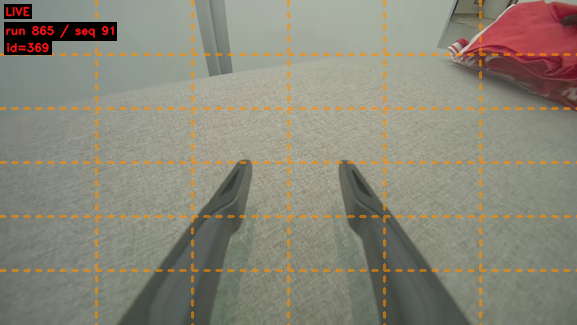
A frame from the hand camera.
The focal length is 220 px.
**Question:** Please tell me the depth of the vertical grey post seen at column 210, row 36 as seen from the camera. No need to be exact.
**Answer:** 54 cm

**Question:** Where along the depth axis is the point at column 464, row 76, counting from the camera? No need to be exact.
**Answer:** 31 cm

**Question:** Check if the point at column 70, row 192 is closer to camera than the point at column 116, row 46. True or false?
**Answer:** true

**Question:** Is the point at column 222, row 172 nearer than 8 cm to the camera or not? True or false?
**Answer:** false

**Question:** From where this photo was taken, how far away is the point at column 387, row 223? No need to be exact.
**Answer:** 7 cm

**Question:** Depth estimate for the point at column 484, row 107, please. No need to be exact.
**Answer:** 23 cm

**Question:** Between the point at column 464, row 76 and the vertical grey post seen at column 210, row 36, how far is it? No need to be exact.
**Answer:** 53 cm

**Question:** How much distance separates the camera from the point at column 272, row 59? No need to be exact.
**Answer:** 66 cm

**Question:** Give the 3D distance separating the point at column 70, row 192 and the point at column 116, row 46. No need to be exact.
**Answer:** 48 cm

